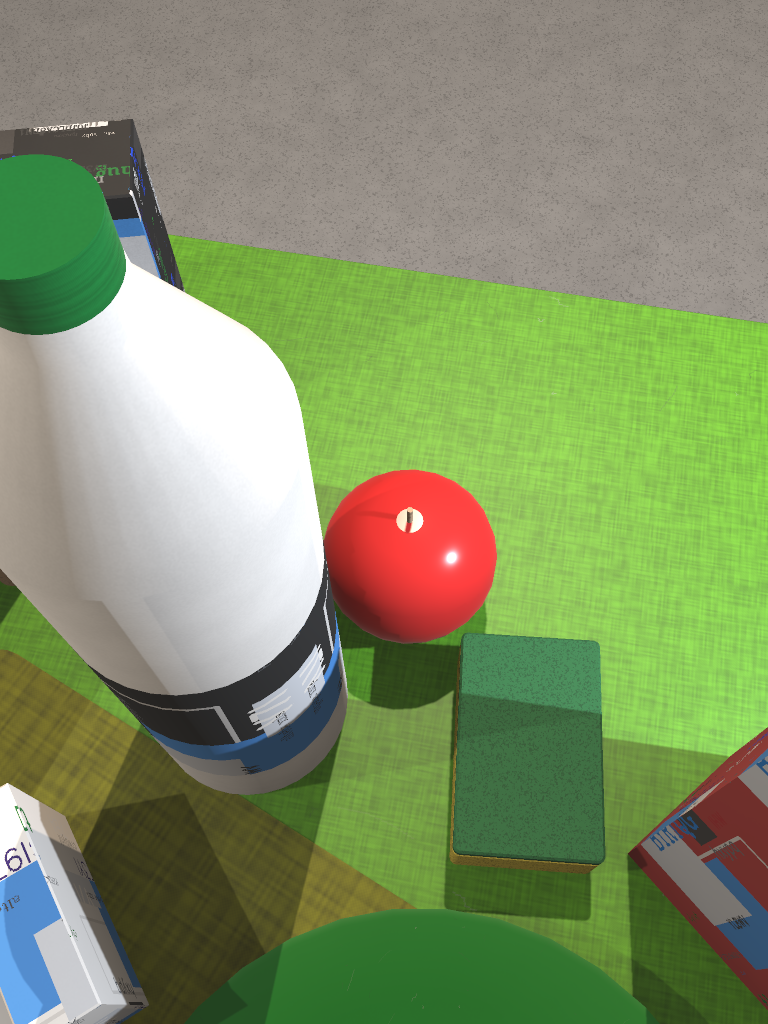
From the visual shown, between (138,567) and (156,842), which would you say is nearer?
(138,567)

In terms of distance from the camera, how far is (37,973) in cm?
34.1

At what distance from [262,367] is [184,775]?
0.258 m

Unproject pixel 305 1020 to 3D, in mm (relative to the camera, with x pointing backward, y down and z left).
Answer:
(-387, 198, 31)

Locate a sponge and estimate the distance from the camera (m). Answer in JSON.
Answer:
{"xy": [528, 754], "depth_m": 0.410}

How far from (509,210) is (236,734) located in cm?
156.8

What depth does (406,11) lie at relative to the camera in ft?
6.583

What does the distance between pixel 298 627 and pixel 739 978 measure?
249mm

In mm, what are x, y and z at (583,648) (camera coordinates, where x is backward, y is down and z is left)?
(-430, 59, -86)

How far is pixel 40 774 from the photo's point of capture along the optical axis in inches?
17.47

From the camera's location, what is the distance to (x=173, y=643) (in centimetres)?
26.0

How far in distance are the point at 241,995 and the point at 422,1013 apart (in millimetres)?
71

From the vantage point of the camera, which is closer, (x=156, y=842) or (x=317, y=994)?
(x=317, y=994)

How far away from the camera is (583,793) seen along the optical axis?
402mm

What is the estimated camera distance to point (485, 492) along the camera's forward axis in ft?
1.656

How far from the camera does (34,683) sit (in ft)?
1.518

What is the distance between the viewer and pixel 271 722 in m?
0.351
